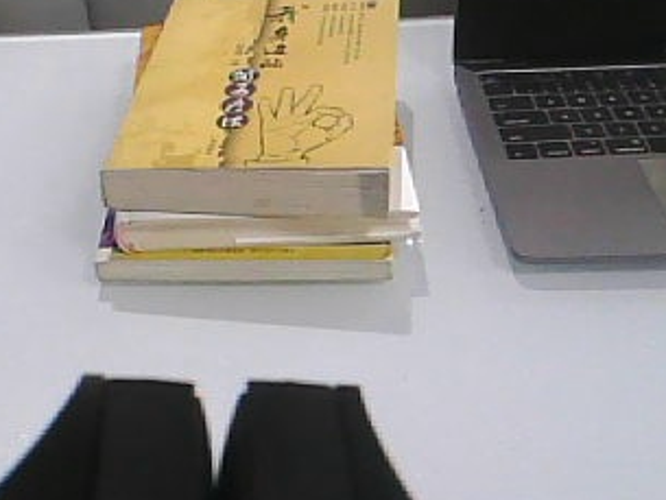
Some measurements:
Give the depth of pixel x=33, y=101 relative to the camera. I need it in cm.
About 70.1 centimeters
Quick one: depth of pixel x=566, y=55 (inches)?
About 28.3 inches
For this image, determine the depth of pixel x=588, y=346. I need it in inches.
About 20.4 inches
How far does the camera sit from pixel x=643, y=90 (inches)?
About 27.2 inches
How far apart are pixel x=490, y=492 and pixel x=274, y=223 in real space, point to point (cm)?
About 17.0 centimeters
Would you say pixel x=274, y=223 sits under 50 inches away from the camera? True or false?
True
